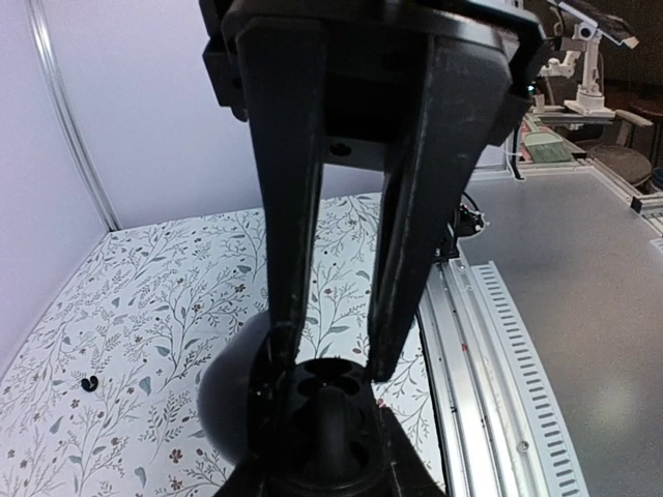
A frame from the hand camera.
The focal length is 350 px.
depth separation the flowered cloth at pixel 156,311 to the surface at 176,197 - 28.9 centimetres.
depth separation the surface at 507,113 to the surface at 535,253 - 39.4 centimetres.
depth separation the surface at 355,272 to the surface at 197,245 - 14.0 centimetres.
